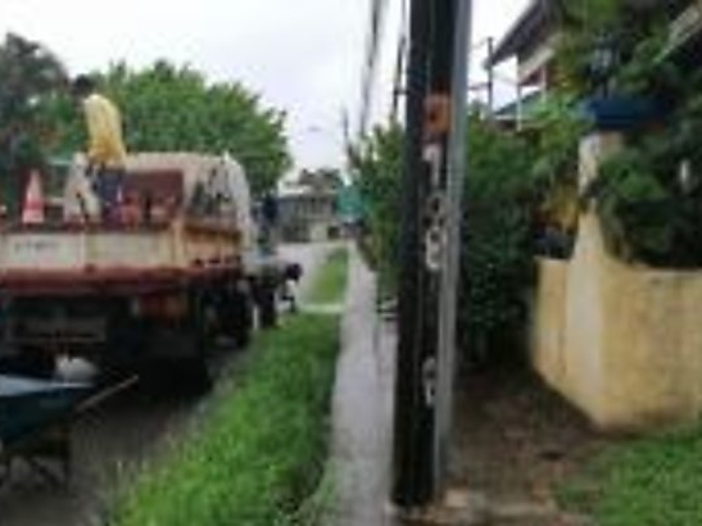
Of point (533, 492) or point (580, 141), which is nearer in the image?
point (533, 492)

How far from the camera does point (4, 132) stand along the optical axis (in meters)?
48.6

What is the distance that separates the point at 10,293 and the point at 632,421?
6.71 m

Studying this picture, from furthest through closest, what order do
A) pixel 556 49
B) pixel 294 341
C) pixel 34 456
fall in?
pixel 294 341
pixel 556 49
pixel 34 456

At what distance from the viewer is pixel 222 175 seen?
20.1 metres

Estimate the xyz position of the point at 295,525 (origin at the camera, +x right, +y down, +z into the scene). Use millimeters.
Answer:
(-259, 1231, 7961)

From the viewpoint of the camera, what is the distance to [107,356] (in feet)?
50.7

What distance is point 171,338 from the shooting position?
1543 cm

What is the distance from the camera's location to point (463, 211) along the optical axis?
1403 centimetres

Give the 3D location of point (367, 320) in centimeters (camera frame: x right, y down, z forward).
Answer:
(22, 75, 2236)

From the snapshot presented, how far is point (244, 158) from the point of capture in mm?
69217

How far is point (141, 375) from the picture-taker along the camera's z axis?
657 inches

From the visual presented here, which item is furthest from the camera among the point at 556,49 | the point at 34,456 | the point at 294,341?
the point at 294,341

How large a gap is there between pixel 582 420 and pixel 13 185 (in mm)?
39448

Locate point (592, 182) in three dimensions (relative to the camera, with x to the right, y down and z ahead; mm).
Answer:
(1550, -515, 10962)

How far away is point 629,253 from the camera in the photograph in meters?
10.6

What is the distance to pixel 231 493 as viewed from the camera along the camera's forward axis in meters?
7.87

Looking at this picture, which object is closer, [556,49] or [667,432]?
[667,432]

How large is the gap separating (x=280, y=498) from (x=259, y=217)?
16.2 m

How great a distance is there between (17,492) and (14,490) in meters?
0.05

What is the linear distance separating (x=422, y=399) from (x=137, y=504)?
5.25 ft

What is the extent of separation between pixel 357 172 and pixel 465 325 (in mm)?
2482
